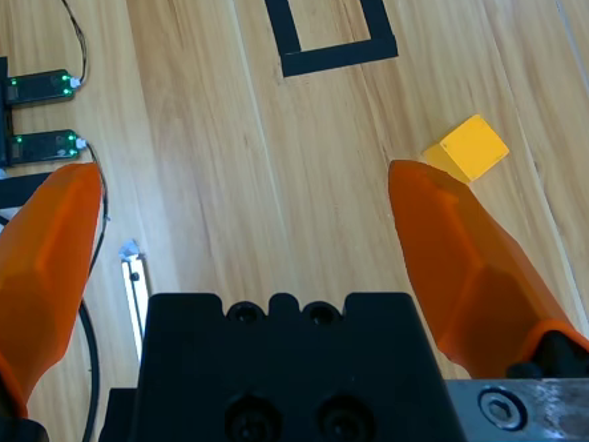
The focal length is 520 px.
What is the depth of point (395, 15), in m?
0.456
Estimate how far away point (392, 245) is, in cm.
41.9
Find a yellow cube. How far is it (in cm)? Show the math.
Position in the image: (471, 149)
Edge pixels: (450, 134), (482, 173)
Span in pixels = √((482 − 450)² + (173 − 134)²) = 50 px
Real span ≈ 3.7 cm
Distance from the camera = focal length × real span / span in pixels = 520 × 3.7 / 50 = 38.5 cm
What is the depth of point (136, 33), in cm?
45.0
